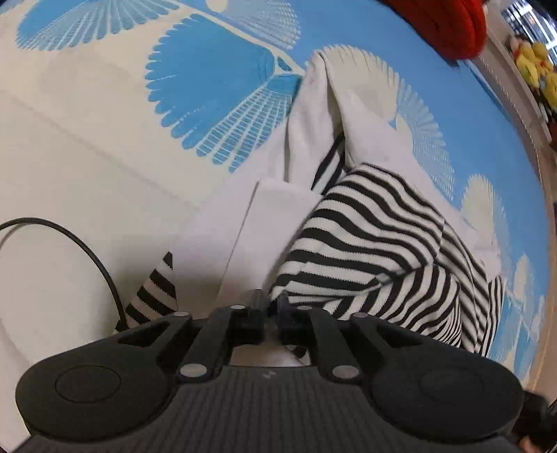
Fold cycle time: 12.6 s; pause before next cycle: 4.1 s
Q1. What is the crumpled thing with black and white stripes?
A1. It is a crumpled piece of striped fabric that looks like a garment.

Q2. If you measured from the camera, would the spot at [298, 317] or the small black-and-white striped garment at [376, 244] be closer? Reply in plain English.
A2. Looking at the spot at [298, 317] and the small black-and-white striped garment at [376, 244], the camera sits closer to the spot at [298, 317].

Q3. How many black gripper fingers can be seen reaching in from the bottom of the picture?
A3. Two black gripper fingers can be seen.

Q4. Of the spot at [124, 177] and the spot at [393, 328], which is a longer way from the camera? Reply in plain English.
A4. As for the spot at [124, 177] and the spot at [393, 328], the farther away is the spot at [124, 177].

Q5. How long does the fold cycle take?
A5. 12.6 s

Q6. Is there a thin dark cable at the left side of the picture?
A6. Yes, a thin dark cable curves in from the left side.

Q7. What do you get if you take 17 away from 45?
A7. Taking 17 away from 45 leaves 28.

